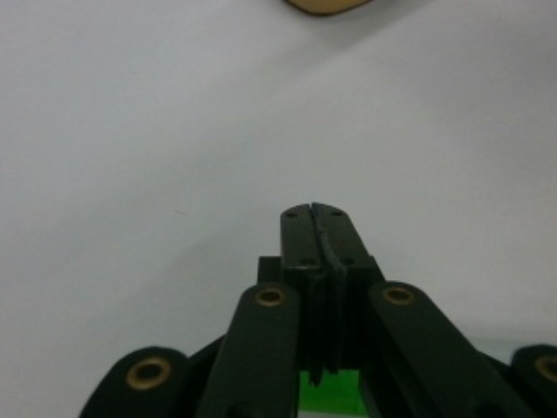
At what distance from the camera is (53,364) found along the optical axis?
122mm

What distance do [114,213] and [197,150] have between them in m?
0.042

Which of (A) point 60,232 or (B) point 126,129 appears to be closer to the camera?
(A) point 60,232

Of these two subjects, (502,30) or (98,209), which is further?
(502,30)

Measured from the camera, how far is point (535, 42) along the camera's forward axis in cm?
18.8

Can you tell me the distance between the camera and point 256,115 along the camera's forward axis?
0.553 ft

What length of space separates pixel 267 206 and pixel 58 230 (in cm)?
8.1

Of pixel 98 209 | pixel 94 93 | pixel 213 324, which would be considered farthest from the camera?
pixel 94 93

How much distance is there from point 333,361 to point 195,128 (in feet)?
0.397

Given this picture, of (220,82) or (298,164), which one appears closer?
(298,164)

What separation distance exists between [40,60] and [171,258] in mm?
131

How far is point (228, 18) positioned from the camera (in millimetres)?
199

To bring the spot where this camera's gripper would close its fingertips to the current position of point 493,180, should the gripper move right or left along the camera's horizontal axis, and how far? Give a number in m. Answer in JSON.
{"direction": "right", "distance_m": 0.077}

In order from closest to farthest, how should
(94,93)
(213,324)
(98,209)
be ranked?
1. (213,324)
2. (98,209)
3. (94,93)

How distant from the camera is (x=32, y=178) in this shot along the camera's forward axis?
0.510ft

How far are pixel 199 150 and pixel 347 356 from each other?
111mm

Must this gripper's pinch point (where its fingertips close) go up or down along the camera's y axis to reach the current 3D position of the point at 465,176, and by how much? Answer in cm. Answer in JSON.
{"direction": "up", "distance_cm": 2.1}

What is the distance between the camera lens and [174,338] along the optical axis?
0.126 metres

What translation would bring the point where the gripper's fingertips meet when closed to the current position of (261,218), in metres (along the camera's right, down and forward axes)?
(-0.016, -0.004, 0.032)

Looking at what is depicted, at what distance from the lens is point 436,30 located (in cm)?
19.2

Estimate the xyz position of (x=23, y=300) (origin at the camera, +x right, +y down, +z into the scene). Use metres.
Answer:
(-0.090, 0.032, 0.132)

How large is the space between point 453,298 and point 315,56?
0.415ft

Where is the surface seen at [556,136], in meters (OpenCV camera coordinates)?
(0.120, -0.031, 0.161)

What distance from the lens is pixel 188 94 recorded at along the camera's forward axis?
0.574 ft

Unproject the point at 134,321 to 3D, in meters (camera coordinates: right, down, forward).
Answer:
(-0.049, 0.038, 0.128)

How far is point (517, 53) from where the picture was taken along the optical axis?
185 mm

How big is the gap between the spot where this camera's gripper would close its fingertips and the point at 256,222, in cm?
3.7
